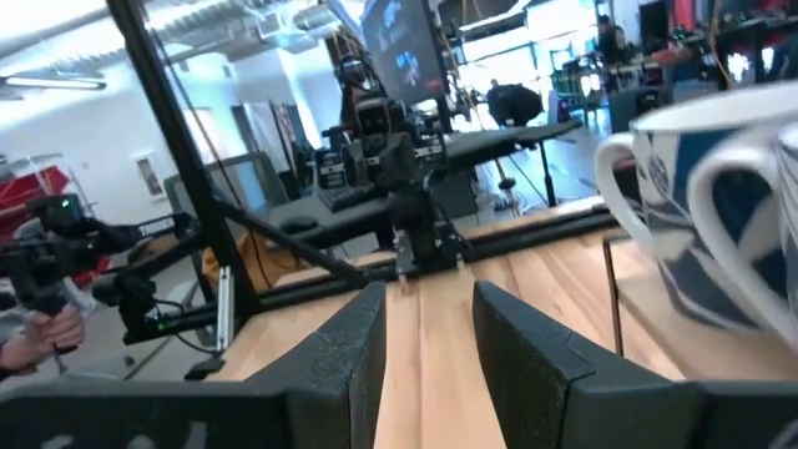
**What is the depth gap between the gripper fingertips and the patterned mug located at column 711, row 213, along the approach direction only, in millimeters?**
61 millimeters

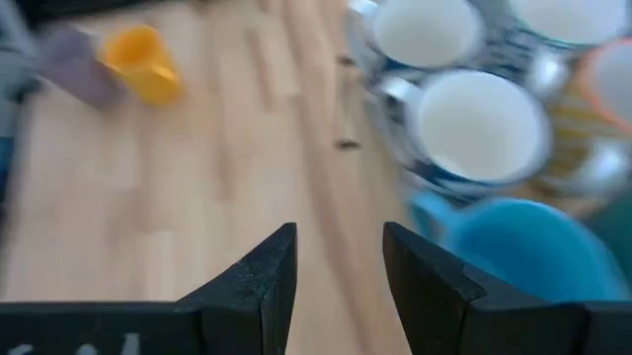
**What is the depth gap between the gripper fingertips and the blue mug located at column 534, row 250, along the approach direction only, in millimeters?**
83 millimeters

